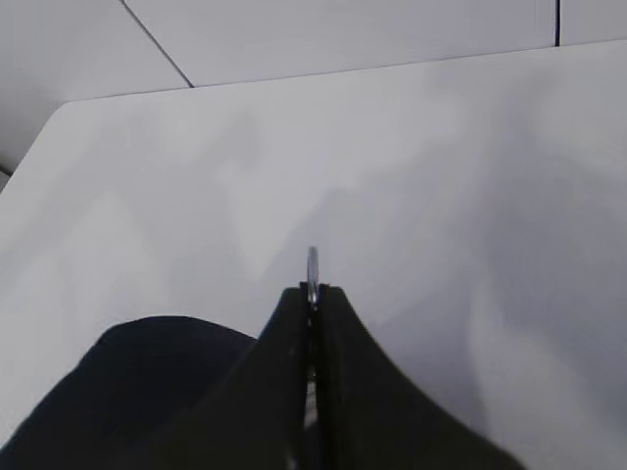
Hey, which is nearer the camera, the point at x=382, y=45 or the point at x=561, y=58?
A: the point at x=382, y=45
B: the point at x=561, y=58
B
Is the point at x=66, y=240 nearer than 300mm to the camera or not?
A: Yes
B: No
B
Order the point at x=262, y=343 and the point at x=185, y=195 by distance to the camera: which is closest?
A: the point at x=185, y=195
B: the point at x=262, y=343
B
